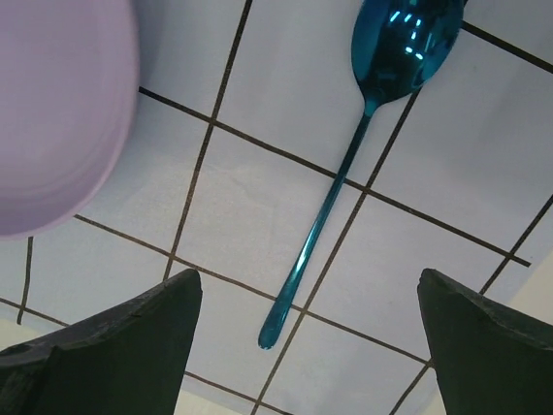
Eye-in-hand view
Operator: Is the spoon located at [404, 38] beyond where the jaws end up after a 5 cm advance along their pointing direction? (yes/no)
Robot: Yes.
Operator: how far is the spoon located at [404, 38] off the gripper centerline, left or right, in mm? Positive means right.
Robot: 37
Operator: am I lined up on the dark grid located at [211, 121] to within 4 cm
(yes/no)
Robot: No.
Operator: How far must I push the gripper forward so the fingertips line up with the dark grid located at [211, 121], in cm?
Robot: 7.7
